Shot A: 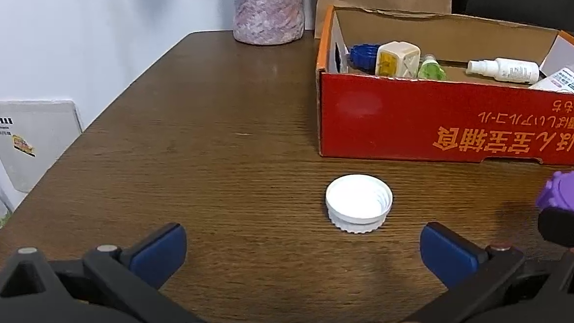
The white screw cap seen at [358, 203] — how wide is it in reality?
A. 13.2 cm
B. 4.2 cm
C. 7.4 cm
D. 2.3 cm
B
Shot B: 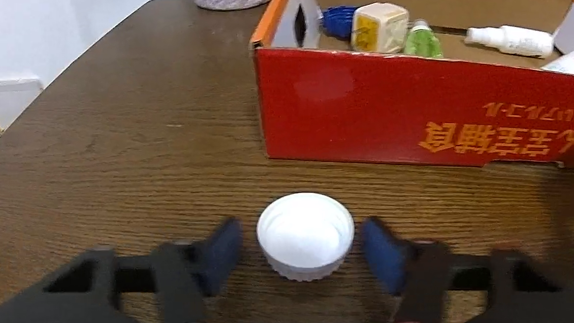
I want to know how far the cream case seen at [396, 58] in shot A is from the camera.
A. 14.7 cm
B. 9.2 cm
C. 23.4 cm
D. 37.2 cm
D
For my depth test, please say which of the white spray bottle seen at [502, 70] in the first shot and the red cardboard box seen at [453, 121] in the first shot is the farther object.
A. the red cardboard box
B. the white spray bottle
B
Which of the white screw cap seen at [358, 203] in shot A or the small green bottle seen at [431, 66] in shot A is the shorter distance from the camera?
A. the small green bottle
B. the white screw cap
B
